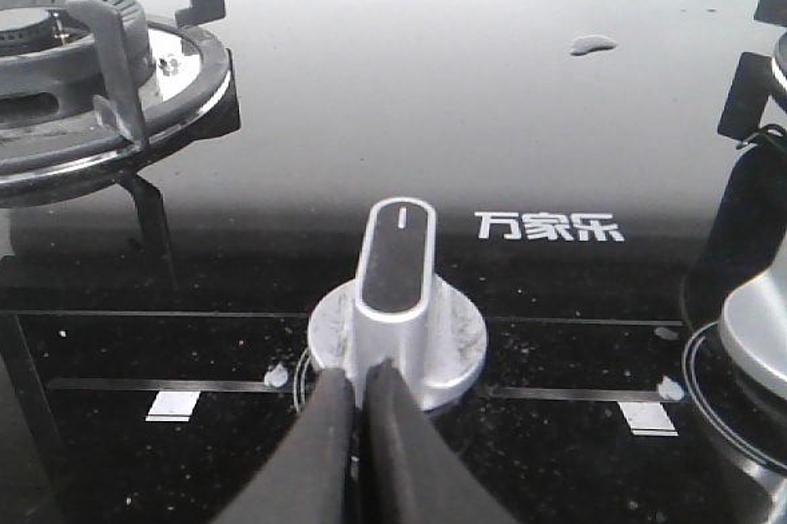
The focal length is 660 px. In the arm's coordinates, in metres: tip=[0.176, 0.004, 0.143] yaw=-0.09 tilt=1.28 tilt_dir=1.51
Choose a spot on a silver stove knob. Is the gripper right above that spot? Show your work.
Silver stove knob: at (397, 316)
Going straight down, the gripper lands at: (362, 516)
Gap right in the picture ≈ 0.007 m
Gap up in the picture ≈ 0.016 m
Picture right, in the arm's axes = (cos(yaw), sin(yaw)) = (cos(-0.09), sin(-0.09)) = (0.996, -0.090)
Picture up, in the arm's axes = (-sin(yaw), cos(yaw)) = (0.090, 0.996)
Move = gap right * picture right + gap up * picture up = 0.007 * (0.996, -0.090) + 0.016 * (0.090, 0.996) = (0.008, 0.015) m
Target = tip + move = (0.176, 0.004) + (0.008, 0.015) = (0.184, 0.019) m
Distance to move = sqrt(0.008^2 + 0.015^2) = 0.017 m
Lined up (within 0.02 m)? 0.017 < 0.02, so yes
